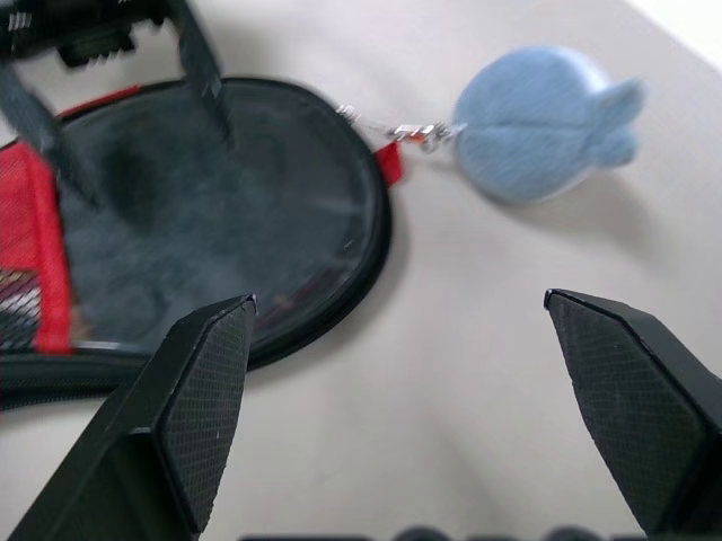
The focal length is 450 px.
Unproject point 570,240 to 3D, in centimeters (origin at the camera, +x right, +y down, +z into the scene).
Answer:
(11.8, -1.6, 24.3)

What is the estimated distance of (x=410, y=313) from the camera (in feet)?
0.684

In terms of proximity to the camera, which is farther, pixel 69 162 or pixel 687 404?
pixel 69 162

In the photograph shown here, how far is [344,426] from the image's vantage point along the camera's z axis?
0.178 metres

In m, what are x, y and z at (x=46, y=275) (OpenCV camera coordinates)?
(-0.130, 0.002, 0.186)

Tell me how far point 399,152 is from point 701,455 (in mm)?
211

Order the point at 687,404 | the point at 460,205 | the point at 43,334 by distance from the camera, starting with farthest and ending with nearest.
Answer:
the point at 460,205, the point at 43,334, the point at 687,404

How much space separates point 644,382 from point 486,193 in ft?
0.626

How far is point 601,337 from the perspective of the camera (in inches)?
3.22

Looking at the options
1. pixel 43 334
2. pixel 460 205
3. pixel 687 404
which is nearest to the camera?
pixel 687 404

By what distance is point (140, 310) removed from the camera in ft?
0.607

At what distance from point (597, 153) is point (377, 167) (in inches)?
4.09

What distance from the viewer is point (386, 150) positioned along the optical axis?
0.246 m

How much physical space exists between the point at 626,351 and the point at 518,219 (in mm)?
180

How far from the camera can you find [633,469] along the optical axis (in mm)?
73

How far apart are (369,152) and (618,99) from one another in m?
0.117

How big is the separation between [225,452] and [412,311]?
0.138 meters

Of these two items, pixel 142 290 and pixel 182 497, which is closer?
pixel 182 497

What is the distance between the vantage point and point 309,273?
7.76 inches

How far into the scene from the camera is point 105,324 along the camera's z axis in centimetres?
18.1

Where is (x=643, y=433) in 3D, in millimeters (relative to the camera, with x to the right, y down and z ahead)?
(45, 26, 69)

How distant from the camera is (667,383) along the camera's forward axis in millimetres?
64

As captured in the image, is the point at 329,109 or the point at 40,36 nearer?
the point at 40,36
